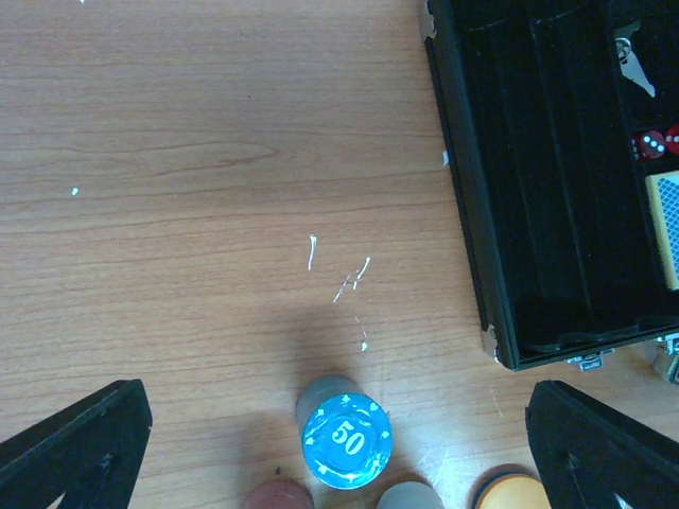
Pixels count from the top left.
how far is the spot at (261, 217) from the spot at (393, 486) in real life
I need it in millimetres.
166 millimetres
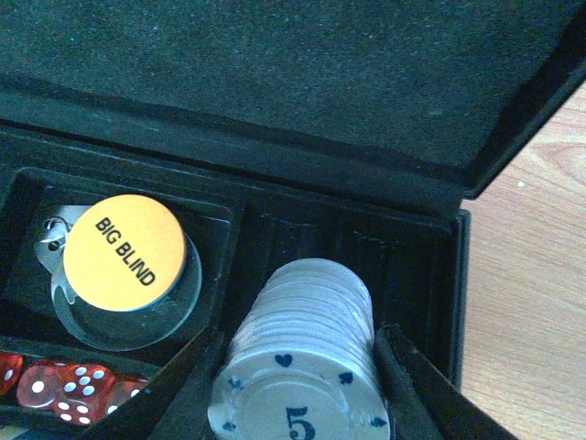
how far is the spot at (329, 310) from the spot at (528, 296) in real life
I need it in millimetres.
140 millimetres
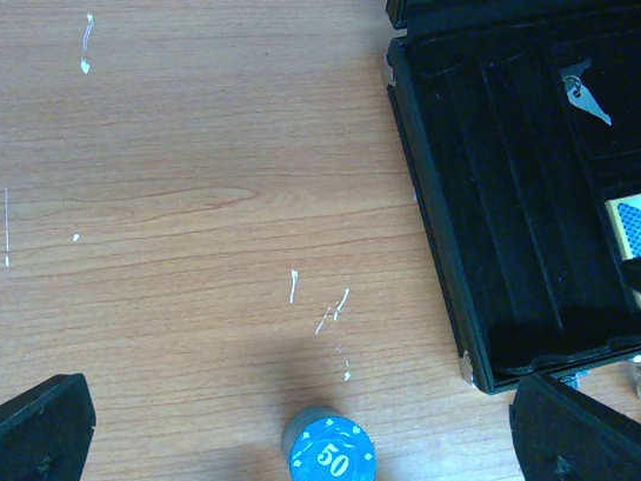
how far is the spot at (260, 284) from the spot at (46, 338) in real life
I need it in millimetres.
123 millimetres
